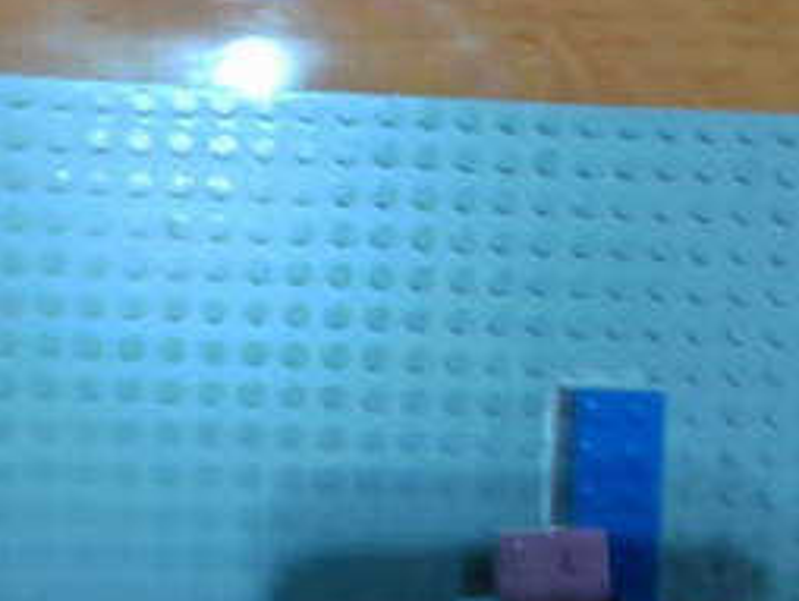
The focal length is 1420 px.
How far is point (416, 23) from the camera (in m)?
0.282
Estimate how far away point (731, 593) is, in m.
0.280
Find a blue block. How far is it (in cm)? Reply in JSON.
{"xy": [608, 413], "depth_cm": 26.1}
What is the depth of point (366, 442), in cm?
27.7
